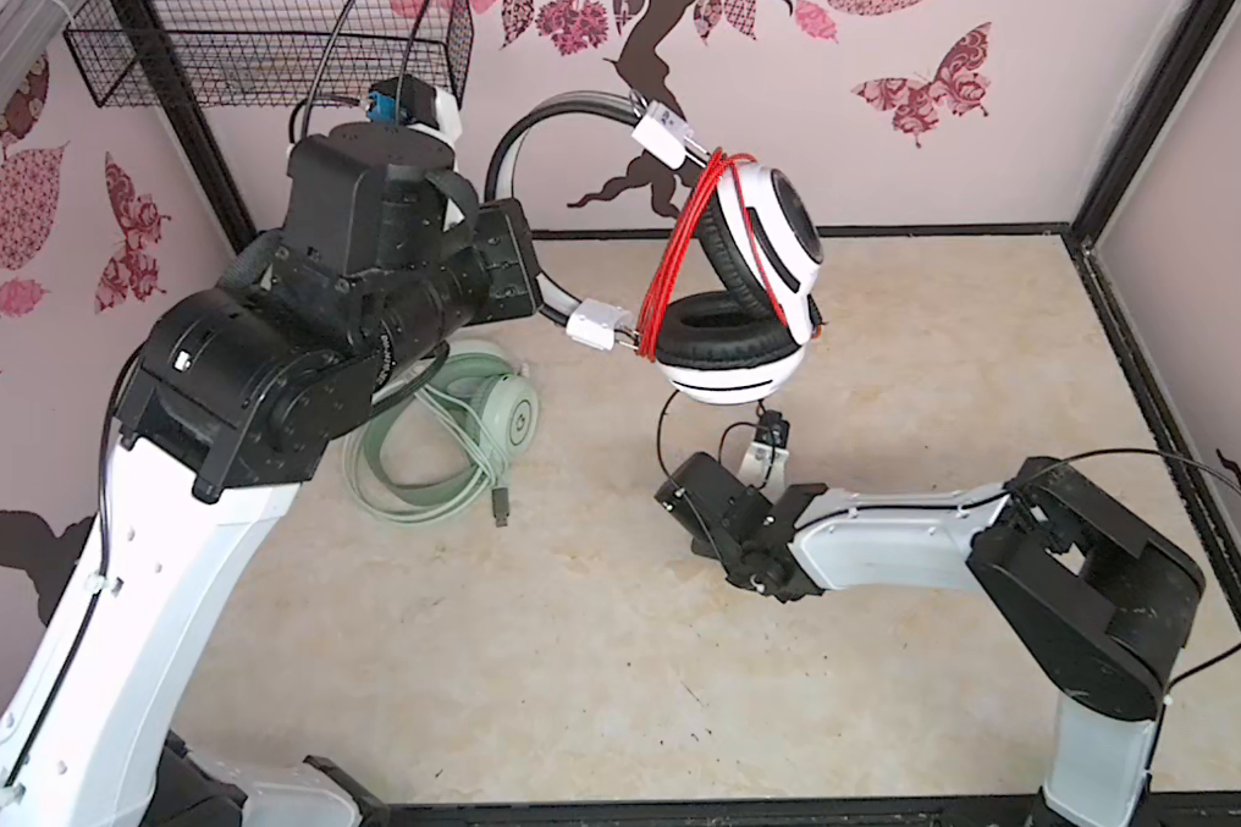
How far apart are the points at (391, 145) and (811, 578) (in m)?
0.46
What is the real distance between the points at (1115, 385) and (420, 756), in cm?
88.4
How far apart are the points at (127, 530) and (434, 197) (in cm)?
18.9
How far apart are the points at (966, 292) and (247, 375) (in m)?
1.00
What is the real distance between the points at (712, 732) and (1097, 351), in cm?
67.8
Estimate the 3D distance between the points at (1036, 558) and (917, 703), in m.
0.42
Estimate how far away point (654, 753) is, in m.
0.82
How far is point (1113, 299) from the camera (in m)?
1.23
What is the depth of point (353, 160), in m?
0.38
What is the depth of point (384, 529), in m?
0.95
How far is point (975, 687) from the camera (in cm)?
85.4
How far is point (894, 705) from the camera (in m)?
0.85
